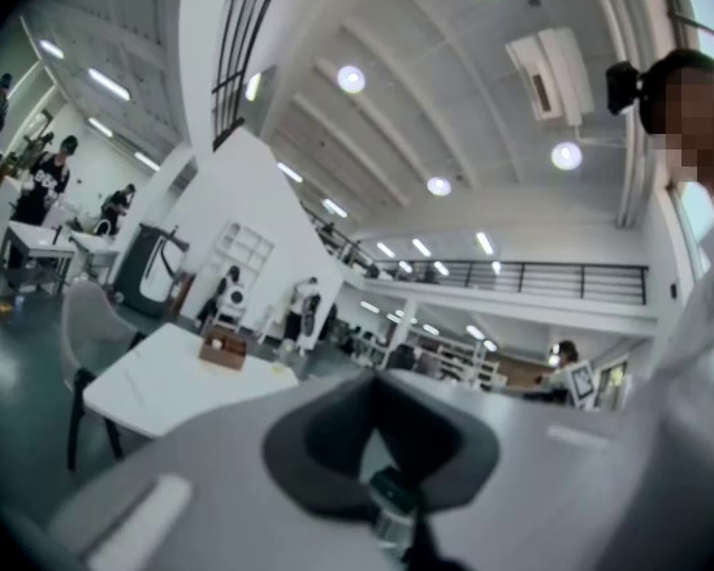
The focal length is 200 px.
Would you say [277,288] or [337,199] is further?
[337,199]

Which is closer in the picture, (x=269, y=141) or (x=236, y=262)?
(x=236, y=262)

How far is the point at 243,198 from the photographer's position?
3.323 m

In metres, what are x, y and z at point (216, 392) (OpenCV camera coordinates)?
(-0.466, 0.355, 0.538)

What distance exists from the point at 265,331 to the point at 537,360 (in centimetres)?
905.7

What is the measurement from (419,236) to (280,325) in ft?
20.578

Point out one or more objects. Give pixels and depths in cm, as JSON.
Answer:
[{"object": "box", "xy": [225, 350], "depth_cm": 75.6}]

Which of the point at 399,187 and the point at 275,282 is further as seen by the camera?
the point at 399,187

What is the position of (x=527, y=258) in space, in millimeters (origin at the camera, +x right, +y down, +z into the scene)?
(3732, -565, 3404)

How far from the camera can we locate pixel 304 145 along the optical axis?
6.256m

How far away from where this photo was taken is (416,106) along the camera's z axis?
359.5 centimetres

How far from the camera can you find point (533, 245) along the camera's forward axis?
3.351 meters

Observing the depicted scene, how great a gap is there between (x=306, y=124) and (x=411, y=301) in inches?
259.41

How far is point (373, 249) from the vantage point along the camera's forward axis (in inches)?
393.39

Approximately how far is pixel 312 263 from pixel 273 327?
163.0 centimetres

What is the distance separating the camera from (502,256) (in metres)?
3.866

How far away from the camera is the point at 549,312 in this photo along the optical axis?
2.554 meters

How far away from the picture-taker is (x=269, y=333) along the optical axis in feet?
13.129
